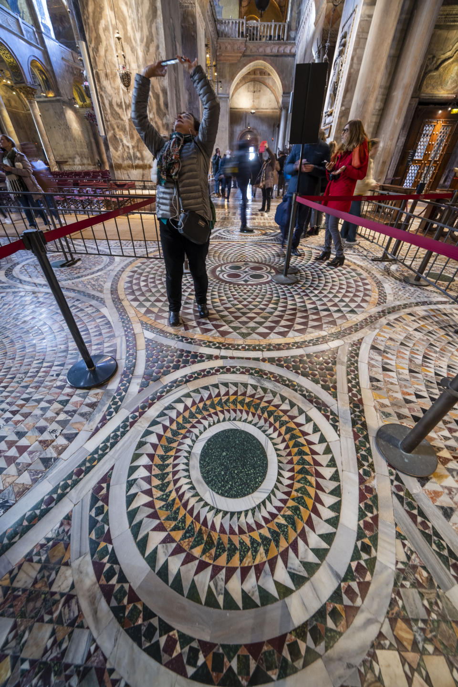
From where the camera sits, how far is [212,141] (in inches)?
82.0

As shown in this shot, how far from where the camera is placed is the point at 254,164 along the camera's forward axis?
520 centimetres

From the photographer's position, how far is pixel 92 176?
11.2 meters

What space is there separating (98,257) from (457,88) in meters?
11.0

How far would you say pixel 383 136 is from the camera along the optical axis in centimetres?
732

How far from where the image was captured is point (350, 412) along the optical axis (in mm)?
1872

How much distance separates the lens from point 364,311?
3041 millimetres

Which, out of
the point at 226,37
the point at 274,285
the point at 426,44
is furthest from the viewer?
the point at 226,37

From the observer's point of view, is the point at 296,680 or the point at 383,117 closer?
the point at 296,680

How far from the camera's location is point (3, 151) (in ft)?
17.3

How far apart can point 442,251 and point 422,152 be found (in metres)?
10.6

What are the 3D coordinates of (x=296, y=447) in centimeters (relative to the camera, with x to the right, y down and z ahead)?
(40, 61, 165)

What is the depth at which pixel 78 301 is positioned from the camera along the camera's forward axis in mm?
3240

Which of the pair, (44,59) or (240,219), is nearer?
(240,219)

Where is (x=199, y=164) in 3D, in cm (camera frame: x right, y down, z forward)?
(-21, -130, 204)

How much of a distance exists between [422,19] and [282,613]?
10.7m

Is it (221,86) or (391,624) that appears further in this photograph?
(221,86)

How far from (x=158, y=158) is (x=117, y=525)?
91.0 inches

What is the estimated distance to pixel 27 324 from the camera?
286 centimetres

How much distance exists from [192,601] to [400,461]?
1254 mm

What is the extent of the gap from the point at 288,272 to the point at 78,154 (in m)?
21.2

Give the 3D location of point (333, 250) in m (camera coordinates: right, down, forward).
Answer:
(1.84, -1.64, 4.92)

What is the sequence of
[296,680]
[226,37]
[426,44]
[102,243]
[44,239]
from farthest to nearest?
1. [226,37]
2. [426,44]
3. [102,243]
4. [44,239]
5. [296,680]
